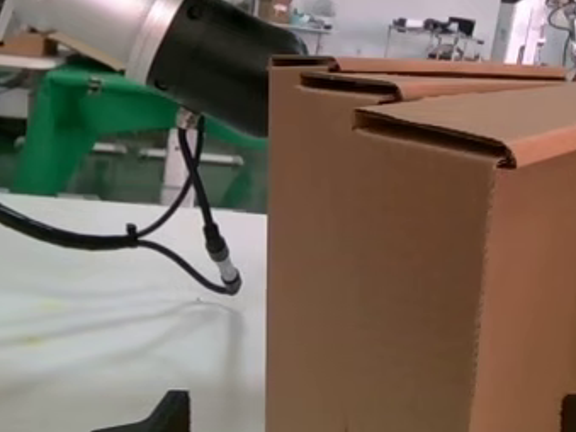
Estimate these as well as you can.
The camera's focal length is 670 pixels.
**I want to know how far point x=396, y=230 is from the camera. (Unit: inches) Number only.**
7

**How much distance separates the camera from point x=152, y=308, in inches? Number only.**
21

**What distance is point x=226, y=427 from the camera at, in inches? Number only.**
16

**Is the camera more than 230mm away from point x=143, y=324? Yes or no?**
yes

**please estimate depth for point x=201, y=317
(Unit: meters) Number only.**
0.53

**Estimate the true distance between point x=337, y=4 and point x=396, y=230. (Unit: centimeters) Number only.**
429

